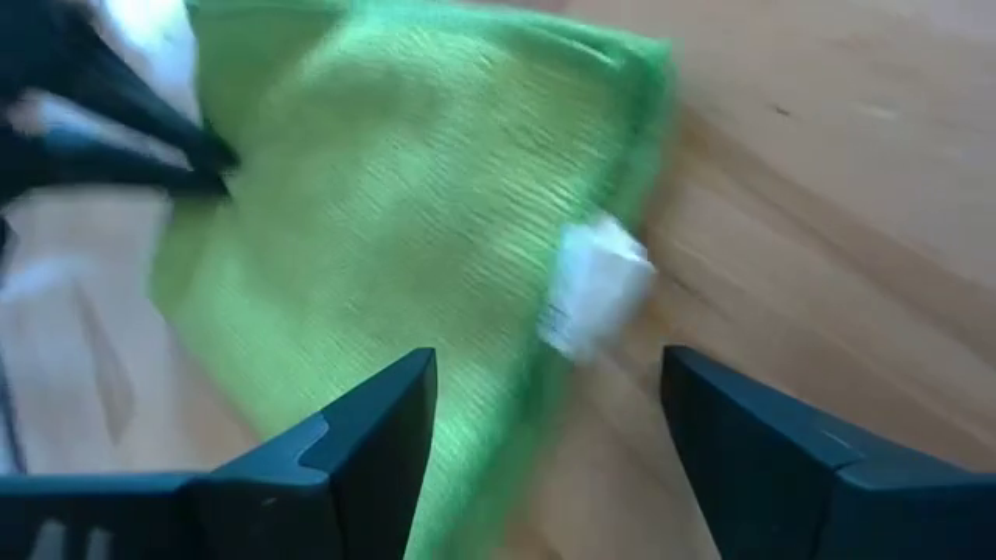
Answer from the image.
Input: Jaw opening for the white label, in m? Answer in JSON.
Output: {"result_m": 0.022}
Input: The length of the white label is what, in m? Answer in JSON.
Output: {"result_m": 0.032}
